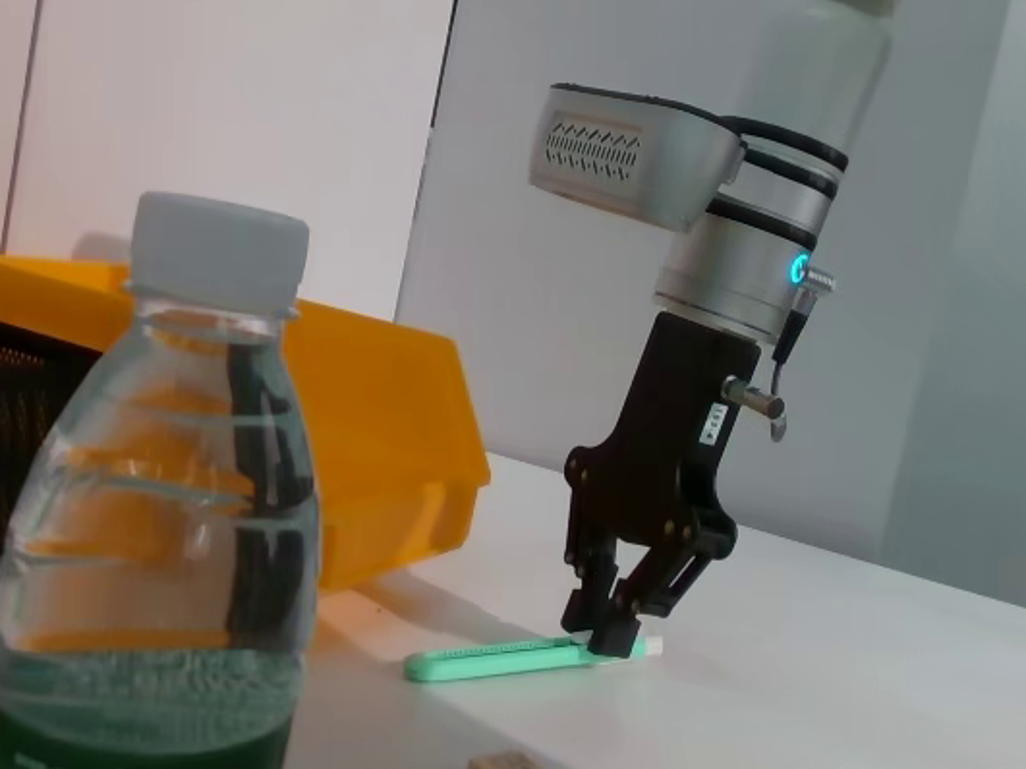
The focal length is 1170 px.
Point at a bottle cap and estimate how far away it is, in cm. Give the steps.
Position in the image: (201, 252)
Edge pixels: (131, 240), (305, 269)
Apparent span = sqrt((305 - 131)^2 + (269 - 240)^2) = 176 px
Actual span ≈ 3.1 cm
Depth = focal length * actual span / apparent span = 1170 * 3.1 / 176 = 20.6 cm
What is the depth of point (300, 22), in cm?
73.7
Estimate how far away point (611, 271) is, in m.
0.877
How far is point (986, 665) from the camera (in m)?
0.628
